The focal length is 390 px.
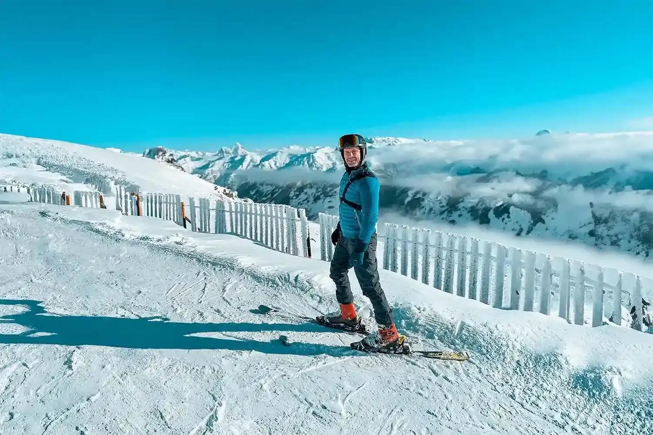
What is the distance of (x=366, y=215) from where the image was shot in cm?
385

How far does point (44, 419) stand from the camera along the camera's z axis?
9.45 ft

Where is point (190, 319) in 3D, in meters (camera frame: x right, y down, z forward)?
(-1.66, 1.25, 4.81)

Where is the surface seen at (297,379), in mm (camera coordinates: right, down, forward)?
(-256, 1435, 3467)

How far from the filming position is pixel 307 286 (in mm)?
6125

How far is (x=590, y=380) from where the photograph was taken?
350cm

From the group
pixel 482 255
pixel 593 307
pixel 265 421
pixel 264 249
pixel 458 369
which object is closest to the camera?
pixel 265 421

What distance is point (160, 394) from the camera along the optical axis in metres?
3.22

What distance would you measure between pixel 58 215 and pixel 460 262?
518 inches

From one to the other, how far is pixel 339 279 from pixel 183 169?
46609 millimetres

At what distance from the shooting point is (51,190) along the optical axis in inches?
758

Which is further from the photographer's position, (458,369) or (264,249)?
(264,249)

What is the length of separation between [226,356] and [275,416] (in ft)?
3.44

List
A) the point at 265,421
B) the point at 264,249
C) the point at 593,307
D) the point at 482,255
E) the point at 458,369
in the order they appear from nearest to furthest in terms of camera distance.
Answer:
the point at 265,421
the point at 458,369
the point at 593,307
the point at 482,255
the point at 264,249

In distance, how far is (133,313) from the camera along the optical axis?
497 centimetres

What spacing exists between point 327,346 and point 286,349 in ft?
1.40

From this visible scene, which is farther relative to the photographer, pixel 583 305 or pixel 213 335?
pixel 583 305

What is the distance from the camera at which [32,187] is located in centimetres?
2066

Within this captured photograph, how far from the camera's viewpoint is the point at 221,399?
3.16m

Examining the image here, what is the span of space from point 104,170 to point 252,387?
34286mm

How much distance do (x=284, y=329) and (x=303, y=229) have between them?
17.8ft

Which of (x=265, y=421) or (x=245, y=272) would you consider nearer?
(x=265, y=421)

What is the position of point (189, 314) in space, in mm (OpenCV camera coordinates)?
(-1731, 1230, 4965)
